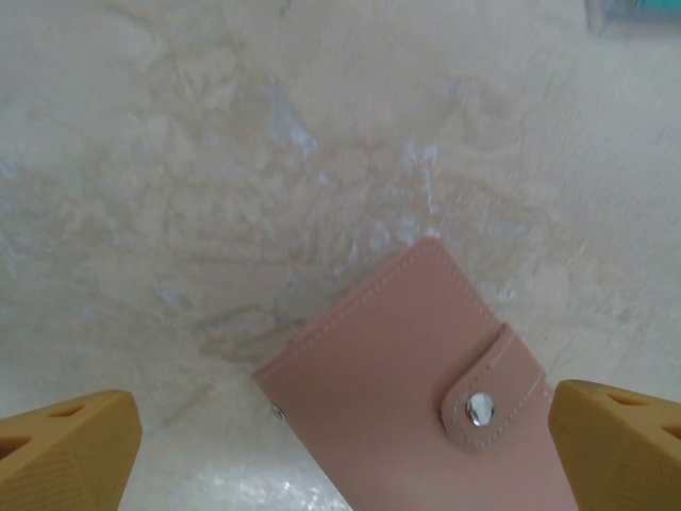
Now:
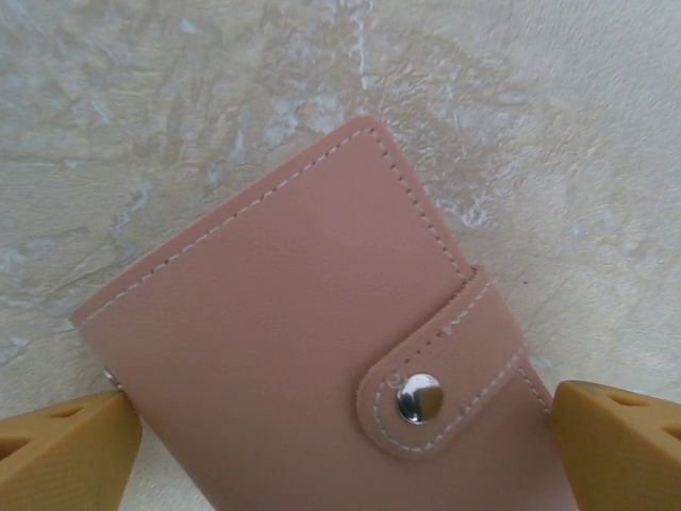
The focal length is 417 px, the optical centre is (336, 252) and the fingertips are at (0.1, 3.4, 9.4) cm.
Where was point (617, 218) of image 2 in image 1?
[605, 294]
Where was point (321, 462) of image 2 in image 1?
[423, 456]
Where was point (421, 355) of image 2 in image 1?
[478, 381]
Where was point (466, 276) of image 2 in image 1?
[499, 330]
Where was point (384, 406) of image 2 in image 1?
[459, 415]
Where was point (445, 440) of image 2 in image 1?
[500, 436]
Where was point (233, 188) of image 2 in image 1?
[350, 279]
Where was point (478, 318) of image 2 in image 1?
[510, 357]
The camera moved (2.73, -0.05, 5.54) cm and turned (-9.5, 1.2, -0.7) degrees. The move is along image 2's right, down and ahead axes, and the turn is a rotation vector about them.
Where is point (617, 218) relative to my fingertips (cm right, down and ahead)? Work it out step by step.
Same point in image 1: (605, 294)
Lens distortion: small
Corrected for the turn = (605, 294) rotated by (9.5, -1.2, 0.7) degrees = (592, 228)
Disparity in x = 592 - 617 = -25 px
Pixels from centre = 592 - 336 = 256 px
Depth = (focal length * move right - pixels from centre * move ahead) / disparity = (417 * 2.73 - 256 * 5.54) / (-25) = (1138.41 - 1418.24) / (-25) = -279.83 / (-25) = 11.2 cm
Right of the camera: about 7.7 cm
Down from the camera: about -0.9 cm
From the fingertips = (right, down, depth) - fingertips = (7.7, -0.9, 11.2) - (0.1, 3.4, 9.4) = (7.6, -4.3, 1.8) cm
If I closed now, would that point be between the fingertips? no
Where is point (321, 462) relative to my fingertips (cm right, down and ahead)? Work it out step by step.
Same point in image 1: (423, 456)
Lens distortion: small
Corrected for the turn = (423, 456) rotated by (9.5, -1.2, 0.7) degrees = (407, 376)
Disparity in x = 407 - 321 = 86 px
Pixels from centre = 407 - 336 = 71 px
Depth = (focal length * move right - pixels from centre * move ahead) / disparity = (417 * 2.73 - 71 * 5.54) / 86 = (1138.41 - 393.34) / 86 = 745.07 / 86 = 8.7 cm
Right of the camera = (x - centre x) * depth / focal length = (321 - 336) * 8.7 / 417 = -0.3 cm
Down from the camera = (y - centre y) * depth / focal length = (462 - 252) * 8.7 / 417 = 4.4 cm
From the fingertips = (right, down, depth) - fingertips = (-0.3, 4.4, 8.7) - (0.1, 3.4, 9.4) = (-0.4, 1.0, -0.7) cm
If I closed now, would that point be between the fingertips? yes
